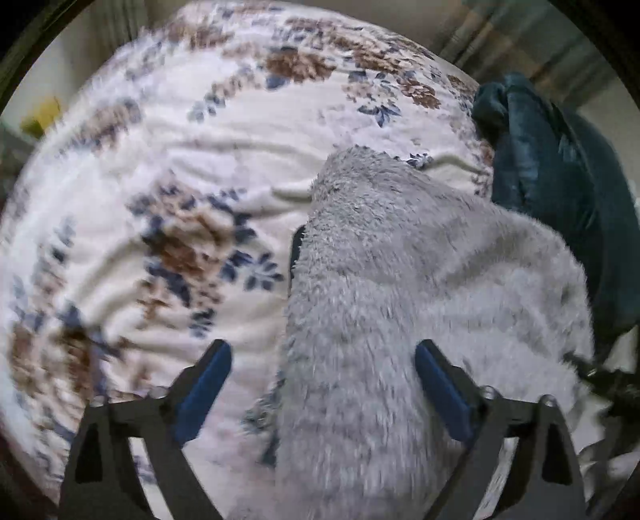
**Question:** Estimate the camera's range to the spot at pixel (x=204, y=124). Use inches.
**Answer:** ~12.3 in

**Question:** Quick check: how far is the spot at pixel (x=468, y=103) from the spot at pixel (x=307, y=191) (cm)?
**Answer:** ~72.2 cm

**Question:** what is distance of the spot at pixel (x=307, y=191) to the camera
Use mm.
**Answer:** ~327 mm

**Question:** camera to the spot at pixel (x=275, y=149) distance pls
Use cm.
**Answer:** ~33.2 cm

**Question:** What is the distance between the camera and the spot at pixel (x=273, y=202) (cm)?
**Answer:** ~31.2 cm

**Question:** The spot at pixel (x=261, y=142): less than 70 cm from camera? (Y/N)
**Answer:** Y

